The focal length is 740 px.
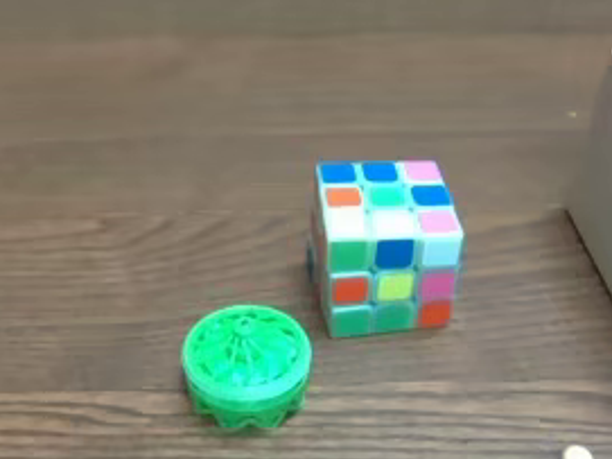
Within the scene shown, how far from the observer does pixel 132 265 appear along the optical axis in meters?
0.368

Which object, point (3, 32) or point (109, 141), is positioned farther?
point (3, 32)

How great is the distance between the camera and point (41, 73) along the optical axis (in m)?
0.540

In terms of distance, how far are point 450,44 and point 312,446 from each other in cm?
39.8

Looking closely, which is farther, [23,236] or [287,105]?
[287,105]

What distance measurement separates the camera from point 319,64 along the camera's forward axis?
0.557 m

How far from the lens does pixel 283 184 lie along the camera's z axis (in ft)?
1.406

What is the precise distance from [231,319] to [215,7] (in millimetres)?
353

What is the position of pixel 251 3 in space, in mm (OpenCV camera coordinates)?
(-44, -178, 584)

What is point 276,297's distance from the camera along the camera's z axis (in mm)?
352

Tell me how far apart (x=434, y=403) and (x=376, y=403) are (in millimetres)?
24

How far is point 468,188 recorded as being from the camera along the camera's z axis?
0.431 meters

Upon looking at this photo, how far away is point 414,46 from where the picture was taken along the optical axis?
1.922 feet

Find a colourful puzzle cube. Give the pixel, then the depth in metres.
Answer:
[387, 245], 0.303 metres

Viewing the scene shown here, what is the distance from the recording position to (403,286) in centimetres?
31.7

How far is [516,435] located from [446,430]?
0.090 feet

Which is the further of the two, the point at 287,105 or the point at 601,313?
the point at 287,105

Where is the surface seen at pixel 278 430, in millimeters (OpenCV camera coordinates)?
(-11, 80, 291)

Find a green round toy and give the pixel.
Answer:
(249, 362)
